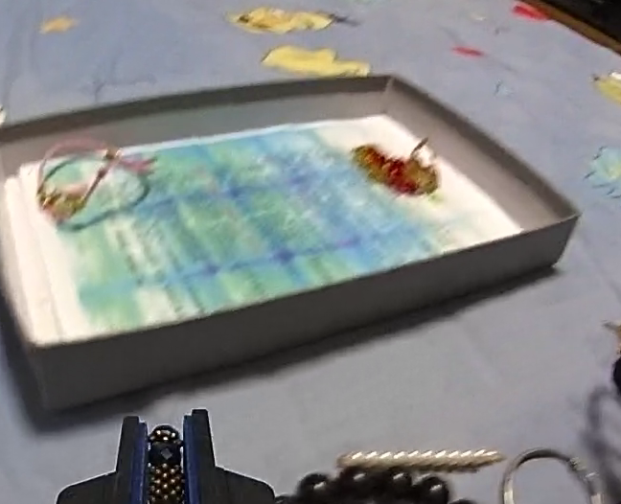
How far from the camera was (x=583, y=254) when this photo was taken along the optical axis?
0.351m

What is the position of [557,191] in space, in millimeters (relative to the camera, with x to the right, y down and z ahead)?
(148, -37, 329)

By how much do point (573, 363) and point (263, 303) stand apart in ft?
0.534

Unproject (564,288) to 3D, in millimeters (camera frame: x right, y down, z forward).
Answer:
(148, 18, 317)

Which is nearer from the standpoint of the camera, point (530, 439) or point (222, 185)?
point (530, 439)

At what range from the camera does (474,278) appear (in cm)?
28.5

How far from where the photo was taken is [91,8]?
600 millimetres

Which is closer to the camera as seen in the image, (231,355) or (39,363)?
(39,363)

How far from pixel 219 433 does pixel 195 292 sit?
7.7 cm

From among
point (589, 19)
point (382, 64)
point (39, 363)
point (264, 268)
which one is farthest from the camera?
point (589, 19)

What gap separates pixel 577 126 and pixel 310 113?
0.946ft

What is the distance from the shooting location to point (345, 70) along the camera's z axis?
0.518 metres

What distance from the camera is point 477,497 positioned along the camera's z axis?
0.677 feet

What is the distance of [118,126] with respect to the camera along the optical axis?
1.130 ft

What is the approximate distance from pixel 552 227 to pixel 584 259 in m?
0.064

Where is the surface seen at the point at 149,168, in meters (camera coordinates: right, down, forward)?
(-0.095, -0.051, 0.344)

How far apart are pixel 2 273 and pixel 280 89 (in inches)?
9.37

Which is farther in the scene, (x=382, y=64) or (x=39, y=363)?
(x=382, y=64)

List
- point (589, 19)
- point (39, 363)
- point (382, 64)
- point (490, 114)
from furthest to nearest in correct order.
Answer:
point (589, 19) → point (382, 64) → point (490, 114) → point (39, 363)

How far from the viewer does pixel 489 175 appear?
37.4 cm

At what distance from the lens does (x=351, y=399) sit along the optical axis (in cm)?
23.4

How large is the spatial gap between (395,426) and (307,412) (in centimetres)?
3.6

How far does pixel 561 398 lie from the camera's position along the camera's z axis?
0.822 ft
